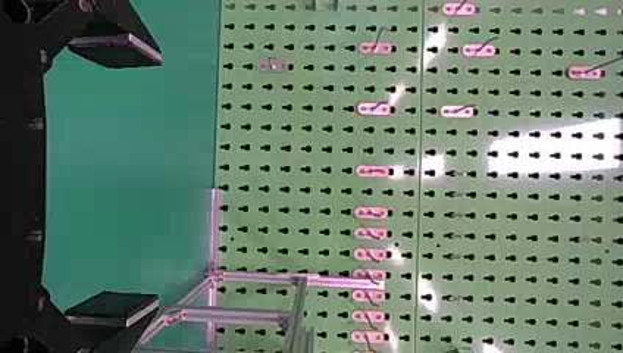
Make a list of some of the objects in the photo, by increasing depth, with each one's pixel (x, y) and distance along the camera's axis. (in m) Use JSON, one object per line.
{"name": "metal frame", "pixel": [297, 337], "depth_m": 0.458}
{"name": "pink pegboard hook", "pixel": [575, 72], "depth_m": 0.751}
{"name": "pink pegboard hook", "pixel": [372, 337], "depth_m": 0.760}
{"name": "green pegboard", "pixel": [459, 159], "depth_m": 0.760}
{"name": "pink pegboard hook", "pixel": [376, 275], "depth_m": 0.760}
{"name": "pink pegboard hook", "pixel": [366, 316], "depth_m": 0.760}
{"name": "pink pegboard hook", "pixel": [462, 111], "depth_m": 0.761}
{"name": "pink pegboard hook", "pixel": [362, 296], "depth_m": 0.762}
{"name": "pink pegboard hook", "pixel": [362, 253], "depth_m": 0.763}
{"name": "pink pegboard hook", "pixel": [360, 233], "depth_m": 0.764}
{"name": "pink pegboard hook", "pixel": [362, 212], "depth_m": 0.765}
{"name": "pink pegboard hook", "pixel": [379, 108], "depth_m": 0.765}
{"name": "pink pegboard hook", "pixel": [366, 171], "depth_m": 0.766}
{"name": "pink pegboard hook", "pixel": [366, 47], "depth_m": 0.771}
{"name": "small metal bracket", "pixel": [274, 65], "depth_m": 0.776}

